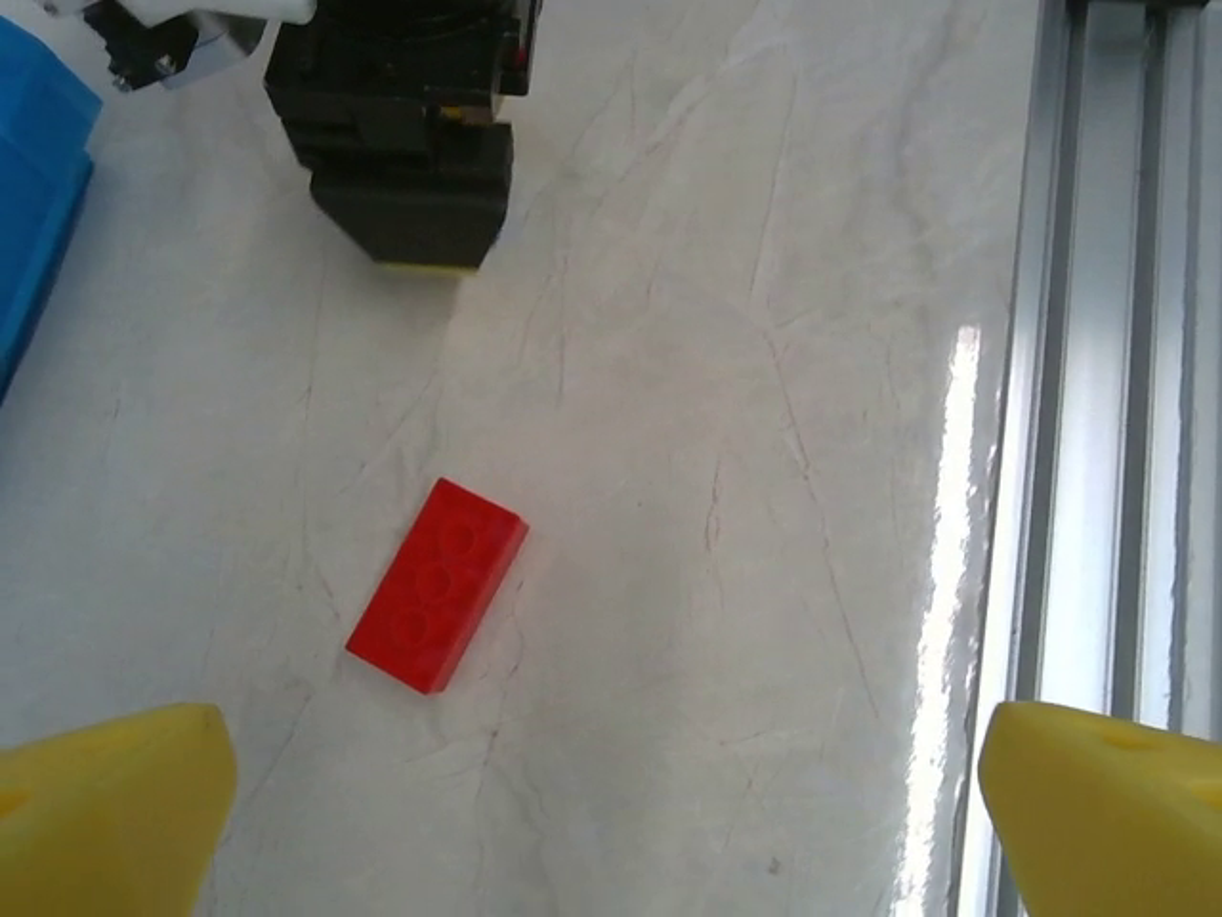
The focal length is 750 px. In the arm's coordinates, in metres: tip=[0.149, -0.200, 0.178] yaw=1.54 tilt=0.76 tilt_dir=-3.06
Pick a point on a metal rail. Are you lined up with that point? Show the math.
Metal rail: at (1108, 383)
Spot straight below the gripper: (656, 710)
Error right in the image ≈ 0.165 m
Error up in the image ≈ 0.108 m
Image right, in the arm's axes = (cos(yaw), sin(yaw)) = (cos(1.54), sin(1.54)) = (0.031, 1.000)
Image up, in the arm's axes = (-sin(yaw), cos(yaw)) = (-1.000, 0.031)
Move = error right × image right + error up × image up = 0.165 × (0.031, 1.000) + 0.108 × (-1.000, 0.031) = (-0.103, 0.168) m
Target = tip + move = (0.149, -0.200) + (-0.103, 0.168) = (0.046, -0.032) m
Distance to move = √((-0.103)² + 0.168²) = 0.197 m
Lined up (within 0.02 m)? 0.197 ≥ 0.02, so no
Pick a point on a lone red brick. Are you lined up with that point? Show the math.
Lone red brick: at (434, 583)
Spot straight below the gripper: (656, 710)
Error right in the image ≈ -0.069 m
Error up in the image ≈ 0.041 m
Image right, in the arm's axes = (cos(yaw), sin(yaw)) = (cos(1.54), sin(1.54)) = (0.031, 1.000)
Image up, in the arm's axes = (-sin(yaw), cos(yaw)) = (-1.000, 0.031)
Move = error right × image right + error up × image up = -0.069 × (0.031, 1.000) + 0.041 × (-1.000, 0.031) = (-0.043, -0.068) m
Target = tip + move = (0.149, -0.200) + (-0.043, -0.068) = (0.106, -0.268) m
Distance to move = √((-0.043)² + (-0.068)²) = 0.080 m
Lined up (within 0.02 m)? 0.080 ≥ 0.02, so no
